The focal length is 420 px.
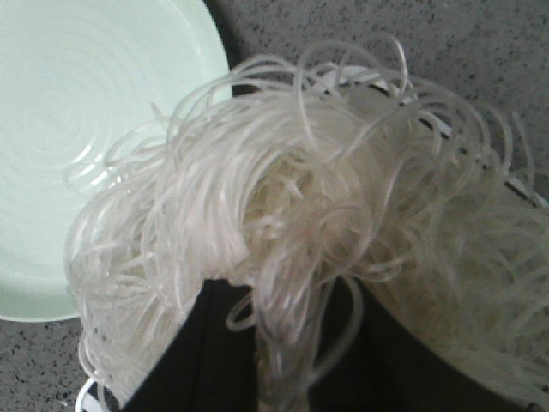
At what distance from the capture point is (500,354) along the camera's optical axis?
0.114 metres

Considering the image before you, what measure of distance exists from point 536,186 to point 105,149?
201 mm

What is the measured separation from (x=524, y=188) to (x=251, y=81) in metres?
0.124

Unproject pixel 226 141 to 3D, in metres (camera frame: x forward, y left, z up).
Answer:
(0.122, 0.013, 0.016)

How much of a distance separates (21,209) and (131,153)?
0.065 m

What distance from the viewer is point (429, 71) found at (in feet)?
0.647

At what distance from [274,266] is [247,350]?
22mm

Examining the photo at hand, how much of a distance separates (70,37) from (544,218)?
22.2 cm

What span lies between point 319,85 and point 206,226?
0.309ft

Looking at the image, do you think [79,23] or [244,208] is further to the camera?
[79,23]

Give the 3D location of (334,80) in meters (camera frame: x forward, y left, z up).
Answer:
(0.186, -0.028, 0.051)

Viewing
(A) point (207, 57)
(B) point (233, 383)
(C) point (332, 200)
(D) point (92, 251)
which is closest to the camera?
(B) point (233, 383)

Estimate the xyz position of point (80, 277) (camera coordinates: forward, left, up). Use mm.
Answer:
(152, 68, -29)

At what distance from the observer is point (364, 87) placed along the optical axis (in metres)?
0.176

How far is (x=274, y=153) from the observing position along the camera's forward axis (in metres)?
0.117

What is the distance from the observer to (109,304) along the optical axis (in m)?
0.144

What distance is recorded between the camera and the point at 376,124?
120mm

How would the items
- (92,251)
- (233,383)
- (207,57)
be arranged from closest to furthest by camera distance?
(233,383) < (92,251) < (207,57)

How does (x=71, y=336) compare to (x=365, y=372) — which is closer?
(x=365, y=372)

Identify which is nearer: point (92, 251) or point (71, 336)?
point (92, 251)

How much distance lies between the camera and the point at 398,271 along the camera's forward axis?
108mm

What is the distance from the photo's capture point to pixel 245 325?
86mm

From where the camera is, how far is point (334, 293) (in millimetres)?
91
